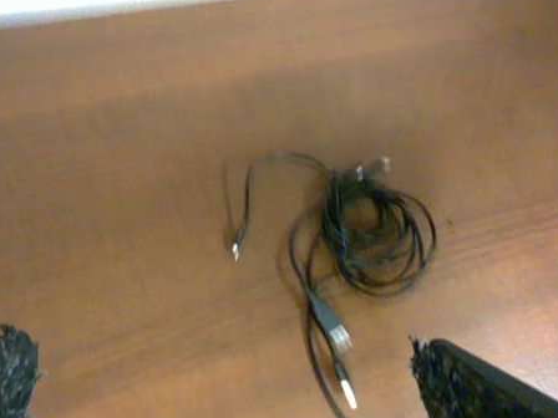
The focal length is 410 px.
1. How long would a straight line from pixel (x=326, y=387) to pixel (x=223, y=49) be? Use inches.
Roughly 15.1 inches in a straight line.
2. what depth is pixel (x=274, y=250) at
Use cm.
38.0 centimeters from the camera.
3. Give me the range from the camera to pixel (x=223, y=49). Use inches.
The camera is 18.9 inches from pixel (x=223, y=49).
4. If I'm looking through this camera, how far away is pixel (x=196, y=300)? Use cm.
The camera is 34.2 centimeters from pixel (x=196, y=300).
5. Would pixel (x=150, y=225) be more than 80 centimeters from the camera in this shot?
no
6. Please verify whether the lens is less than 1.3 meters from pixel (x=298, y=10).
yes
